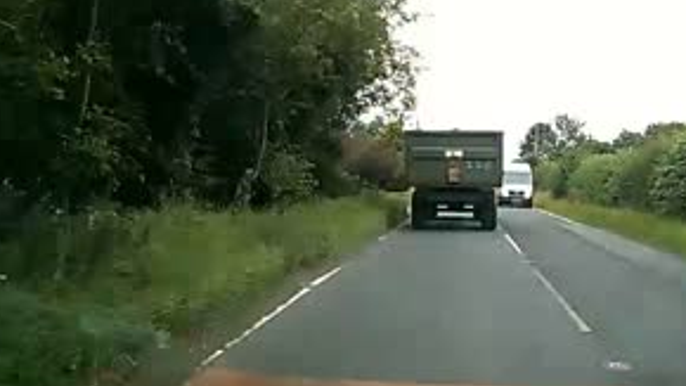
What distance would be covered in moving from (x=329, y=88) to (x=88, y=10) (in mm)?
17986

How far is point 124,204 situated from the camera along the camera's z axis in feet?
94.8

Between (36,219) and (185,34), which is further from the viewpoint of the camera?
(185,34)

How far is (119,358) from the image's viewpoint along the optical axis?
12870mm

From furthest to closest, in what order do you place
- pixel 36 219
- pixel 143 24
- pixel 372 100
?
1. pixel 372 100
2. pixel 143 24
3. pixel 36 219

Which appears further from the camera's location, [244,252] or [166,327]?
[244,252]

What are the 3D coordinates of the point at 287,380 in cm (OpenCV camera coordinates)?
(-44, 149, 1233)

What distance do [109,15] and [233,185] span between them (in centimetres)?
1136

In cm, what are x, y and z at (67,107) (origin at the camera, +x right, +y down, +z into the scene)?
(-444, -139, 2495)

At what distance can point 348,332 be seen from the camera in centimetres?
1613

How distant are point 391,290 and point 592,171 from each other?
57.2 metres

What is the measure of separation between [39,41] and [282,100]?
59.0ft

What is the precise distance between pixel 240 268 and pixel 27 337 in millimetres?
10180

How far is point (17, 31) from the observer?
72.4 feet

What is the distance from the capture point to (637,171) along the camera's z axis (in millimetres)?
60931

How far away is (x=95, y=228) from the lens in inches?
744

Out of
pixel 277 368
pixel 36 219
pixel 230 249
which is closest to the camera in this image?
pixel 277 368

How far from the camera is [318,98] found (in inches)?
1773

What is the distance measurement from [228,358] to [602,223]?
140 feet

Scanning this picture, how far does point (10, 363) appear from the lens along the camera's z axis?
11054 millimetres

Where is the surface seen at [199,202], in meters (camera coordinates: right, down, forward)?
(-3.06, 0.19, 33.06)

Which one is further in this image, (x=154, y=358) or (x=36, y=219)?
(x=36, y=219)

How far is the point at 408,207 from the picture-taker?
6056 centimetres
